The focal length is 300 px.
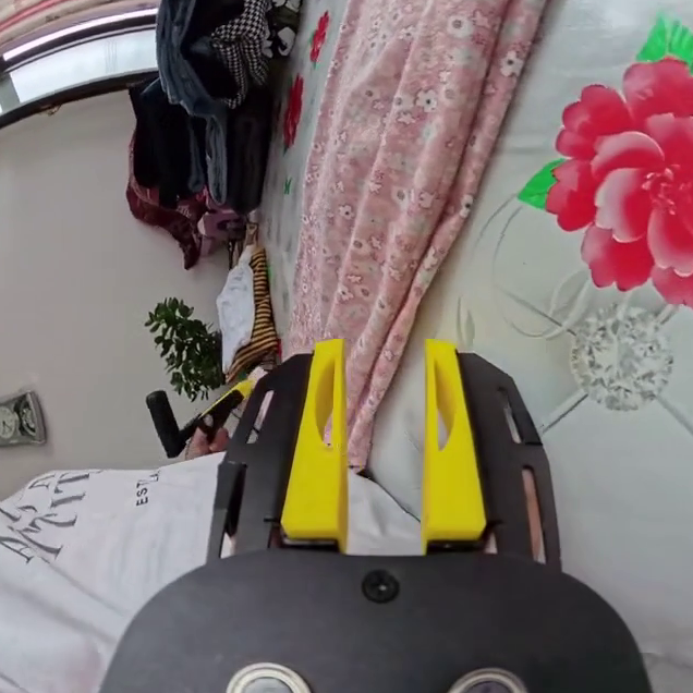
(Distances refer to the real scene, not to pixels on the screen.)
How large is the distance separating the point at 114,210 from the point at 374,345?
1956 mm

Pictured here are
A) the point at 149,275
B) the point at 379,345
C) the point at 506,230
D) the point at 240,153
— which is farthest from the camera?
the point at 149,275

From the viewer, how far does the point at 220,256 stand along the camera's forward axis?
1.56 metres

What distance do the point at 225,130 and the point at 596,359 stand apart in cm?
91.5

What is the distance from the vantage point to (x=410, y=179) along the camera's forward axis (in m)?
0.14

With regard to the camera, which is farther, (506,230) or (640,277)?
(506,230)

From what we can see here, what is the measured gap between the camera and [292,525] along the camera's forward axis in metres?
0.06

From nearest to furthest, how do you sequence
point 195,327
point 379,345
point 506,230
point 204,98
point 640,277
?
point 640,277, point 506,230, point 379,345, point 204,98, point 195,327

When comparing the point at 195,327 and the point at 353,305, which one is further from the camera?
the point at 195,327

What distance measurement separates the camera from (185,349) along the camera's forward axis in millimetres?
1149

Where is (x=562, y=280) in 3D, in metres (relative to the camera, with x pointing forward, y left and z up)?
(0.089, -0.075, 0.024)

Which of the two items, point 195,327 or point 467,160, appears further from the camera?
point 195,327

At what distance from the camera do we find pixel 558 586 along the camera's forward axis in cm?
3.7

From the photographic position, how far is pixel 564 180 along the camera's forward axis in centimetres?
8.0

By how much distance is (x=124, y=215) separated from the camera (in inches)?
55.01

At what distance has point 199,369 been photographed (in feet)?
3.68

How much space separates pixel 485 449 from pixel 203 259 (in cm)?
176.4

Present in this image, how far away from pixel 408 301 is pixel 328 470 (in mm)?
115

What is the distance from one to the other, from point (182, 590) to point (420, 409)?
172 mm

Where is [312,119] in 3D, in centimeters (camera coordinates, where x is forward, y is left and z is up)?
(34.9, 5.2, 30.7)

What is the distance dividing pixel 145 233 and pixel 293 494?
1.89 m

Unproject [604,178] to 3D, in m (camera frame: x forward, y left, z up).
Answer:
(0.066, -0.080, 0.054)

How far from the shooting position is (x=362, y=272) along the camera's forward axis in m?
0.19
